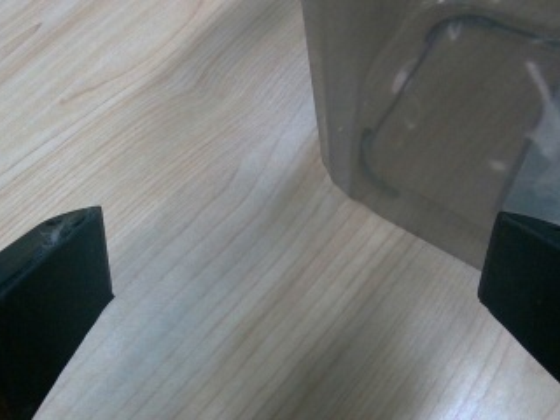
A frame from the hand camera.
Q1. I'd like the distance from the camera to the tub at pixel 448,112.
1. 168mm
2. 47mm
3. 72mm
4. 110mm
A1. 1.

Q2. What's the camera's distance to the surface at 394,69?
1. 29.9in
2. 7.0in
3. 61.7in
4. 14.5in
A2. 2.

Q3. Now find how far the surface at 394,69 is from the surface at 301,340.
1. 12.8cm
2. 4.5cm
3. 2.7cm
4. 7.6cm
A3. 1.

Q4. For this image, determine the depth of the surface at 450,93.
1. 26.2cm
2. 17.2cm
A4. 2.

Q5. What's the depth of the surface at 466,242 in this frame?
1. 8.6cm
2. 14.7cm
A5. 2.

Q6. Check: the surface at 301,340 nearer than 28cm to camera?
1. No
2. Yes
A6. 2.

